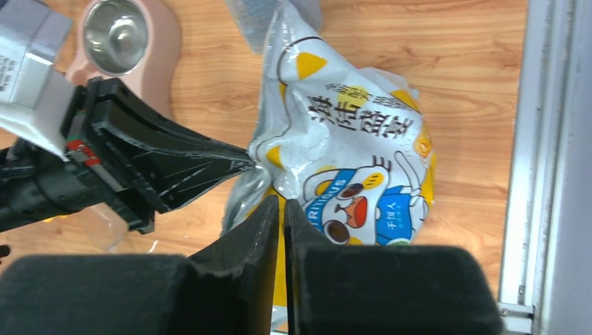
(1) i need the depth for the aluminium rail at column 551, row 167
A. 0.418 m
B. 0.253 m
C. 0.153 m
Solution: A
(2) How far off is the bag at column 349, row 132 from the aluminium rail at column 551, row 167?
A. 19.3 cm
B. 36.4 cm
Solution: B
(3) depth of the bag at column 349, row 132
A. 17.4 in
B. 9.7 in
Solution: B
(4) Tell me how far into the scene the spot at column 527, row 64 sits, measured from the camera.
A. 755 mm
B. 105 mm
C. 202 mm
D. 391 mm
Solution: D
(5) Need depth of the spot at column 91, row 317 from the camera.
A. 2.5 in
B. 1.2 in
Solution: B
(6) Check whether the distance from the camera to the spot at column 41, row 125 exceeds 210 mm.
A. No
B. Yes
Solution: A
